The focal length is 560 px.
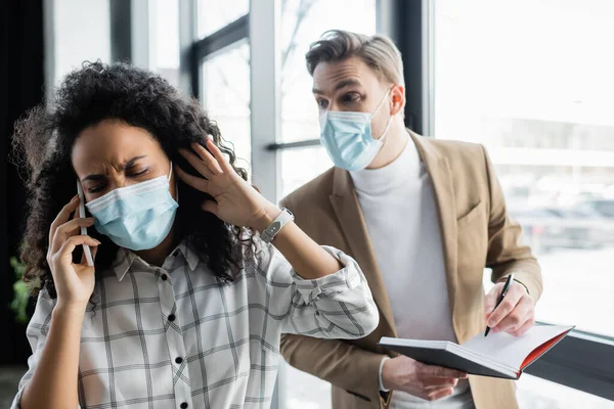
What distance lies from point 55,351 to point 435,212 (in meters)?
0.98

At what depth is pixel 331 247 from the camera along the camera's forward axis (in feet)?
4.28

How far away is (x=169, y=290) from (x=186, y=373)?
183mm

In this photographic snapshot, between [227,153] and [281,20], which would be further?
[281,20]

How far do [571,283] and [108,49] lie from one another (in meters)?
3.38

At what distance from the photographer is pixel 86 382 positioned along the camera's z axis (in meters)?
1.13

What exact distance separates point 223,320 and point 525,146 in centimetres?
115

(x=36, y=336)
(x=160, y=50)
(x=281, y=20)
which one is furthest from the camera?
(x=160, y=50)

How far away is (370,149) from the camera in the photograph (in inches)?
62.2

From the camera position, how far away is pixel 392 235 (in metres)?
1.53

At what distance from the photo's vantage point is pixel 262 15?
118 inches

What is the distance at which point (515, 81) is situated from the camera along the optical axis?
1806 millimetres

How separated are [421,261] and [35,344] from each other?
3.12 ft

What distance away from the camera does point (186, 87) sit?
411 centimetres

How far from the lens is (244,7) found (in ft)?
10.9

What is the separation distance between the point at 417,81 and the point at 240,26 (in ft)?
5.43

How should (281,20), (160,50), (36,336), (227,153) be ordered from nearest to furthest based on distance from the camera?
(36,336)
(227,153)
(281,20)
(160,50)

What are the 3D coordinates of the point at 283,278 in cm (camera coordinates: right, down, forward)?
(-5, 17, 131)

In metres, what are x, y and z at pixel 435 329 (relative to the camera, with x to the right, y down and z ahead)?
(0.34, 0.33, 1.47)

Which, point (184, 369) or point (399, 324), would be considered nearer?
point (184, 369)

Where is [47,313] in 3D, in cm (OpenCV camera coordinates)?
(-55, 23, 119)

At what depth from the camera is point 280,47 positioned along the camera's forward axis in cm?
306

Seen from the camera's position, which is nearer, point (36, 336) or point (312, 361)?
point (36, 336)
